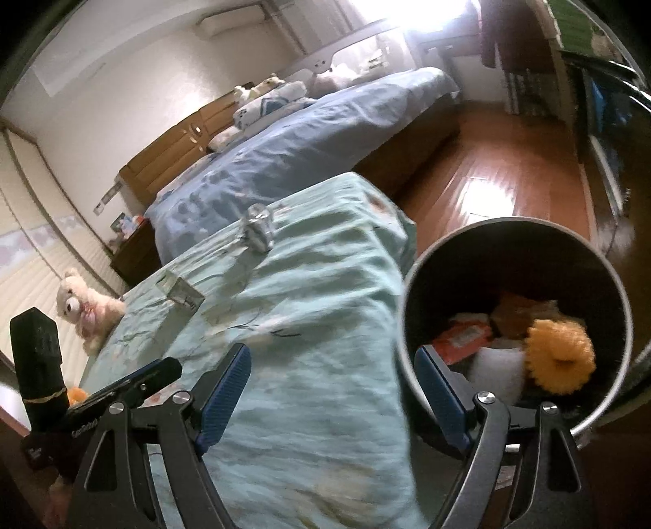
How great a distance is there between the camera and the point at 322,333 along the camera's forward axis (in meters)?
0.161

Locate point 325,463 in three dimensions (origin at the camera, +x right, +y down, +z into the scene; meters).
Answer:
(-0.001, 0.094, 0.104)

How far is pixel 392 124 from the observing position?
74.6cm

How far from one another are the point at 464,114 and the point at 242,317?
2037 millimetres

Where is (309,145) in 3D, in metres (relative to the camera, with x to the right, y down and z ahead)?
(-0.045, -0.358, 0.587)

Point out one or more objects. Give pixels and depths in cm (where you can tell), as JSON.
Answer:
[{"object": "round metal trash bin", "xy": [411, 309], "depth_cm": 17.1}, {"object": "teddy bear", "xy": [82, 306]}, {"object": "wood floor", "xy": [509, 170], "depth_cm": 82.1}]

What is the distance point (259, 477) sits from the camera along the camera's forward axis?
0.346ft

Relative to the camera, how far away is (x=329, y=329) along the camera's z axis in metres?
0.160

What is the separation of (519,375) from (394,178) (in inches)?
36.08

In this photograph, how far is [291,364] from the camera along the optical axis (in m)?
0.156

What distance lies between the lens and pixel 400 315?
16.1cm

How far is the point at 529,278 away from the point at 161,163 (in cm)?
214.1

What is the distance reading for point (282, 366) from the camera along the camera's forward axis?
158mm

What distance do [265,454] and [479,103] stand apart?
2331 mm

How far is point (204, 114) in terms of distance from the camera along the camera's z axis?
4.980 feet

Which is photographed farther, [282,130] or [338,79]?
[338,79]

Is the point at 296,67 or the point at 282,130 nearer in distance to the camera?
the point at 282,130

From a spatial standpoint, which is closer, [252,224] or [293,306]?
[293,306]
